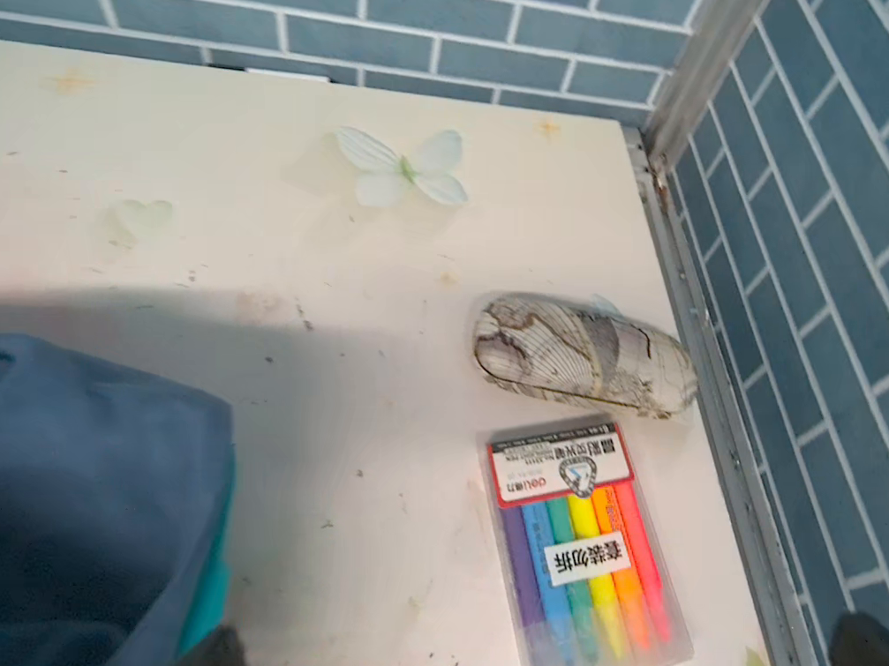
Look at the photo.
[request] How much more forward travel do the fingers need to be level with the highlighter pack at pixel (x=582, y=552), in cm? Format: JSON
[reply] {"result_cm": 19.5}
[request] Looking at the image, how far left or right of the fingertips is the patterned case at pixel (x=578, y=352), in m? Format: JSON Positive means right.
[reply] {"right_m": 0.032}
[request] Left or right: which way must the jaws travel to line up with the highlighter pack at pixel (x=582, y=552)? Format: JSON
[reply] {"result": "right"}
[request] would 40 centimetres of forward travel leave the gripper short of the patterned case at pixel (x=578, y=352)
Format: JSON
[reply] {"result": false}
